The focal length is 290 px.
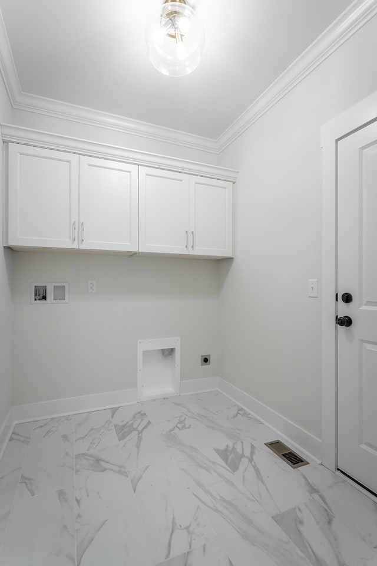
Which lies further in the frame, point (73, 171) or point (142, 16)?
point (73, 171)

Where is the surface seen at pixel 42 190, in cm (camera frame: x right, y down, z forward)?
(-108, -68, 212)

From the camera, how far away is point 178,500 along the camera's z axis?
59.7 inches

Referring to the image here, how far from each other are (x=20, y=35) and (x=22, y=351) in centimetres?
219

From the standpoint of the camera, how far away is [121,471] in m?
1.74

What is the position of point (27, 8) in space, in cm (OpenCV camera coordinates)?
(-89, -152, 159)

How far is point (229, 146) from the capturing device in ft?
9.62

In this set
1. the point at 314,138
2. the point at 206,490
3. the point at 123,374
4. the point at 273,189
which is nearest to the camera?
the point at 206,490

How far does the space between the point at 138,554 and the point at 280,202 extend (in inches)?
87.8

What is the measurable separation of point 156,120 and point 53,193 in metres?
1.24

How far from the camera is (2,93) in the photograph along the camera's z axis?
6.55ft

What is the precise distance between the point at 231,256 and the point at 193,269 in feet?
1.45

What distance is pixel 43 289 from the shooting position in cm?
241

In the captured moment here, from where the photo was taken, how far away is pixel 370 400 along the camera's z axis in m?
1.57

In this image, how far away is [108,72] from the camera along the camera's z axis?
207cm

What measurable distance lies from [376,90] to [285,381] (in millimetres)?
1877

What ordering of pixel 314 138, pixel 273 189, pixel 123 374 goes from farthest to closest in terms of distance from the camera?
pixel 123 374, pixel 273 189, pixel 314 138

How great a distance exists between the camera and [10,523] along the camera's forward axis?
53.7 inches

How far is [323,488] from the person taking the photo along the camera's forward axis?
5.26 ft

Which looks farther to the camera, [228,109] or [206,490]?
[228,109]

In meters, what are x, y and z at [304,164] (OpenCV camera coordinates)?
(0.80, -0.82, 1.99)

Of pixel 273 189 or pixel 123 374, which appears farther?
pixel 123 374

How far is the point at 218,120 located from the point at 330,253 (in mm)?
1732
